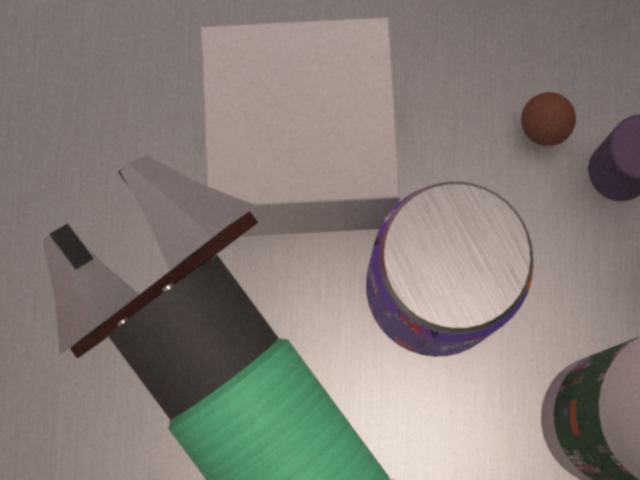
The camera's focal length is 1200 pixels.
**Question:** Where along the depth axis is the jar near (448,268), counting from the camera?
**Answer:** 602 mm

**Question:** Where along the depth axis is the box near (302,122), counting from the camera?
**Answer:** 644 mm

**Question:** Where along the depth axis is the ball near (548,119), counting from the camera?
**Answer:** 703 mm

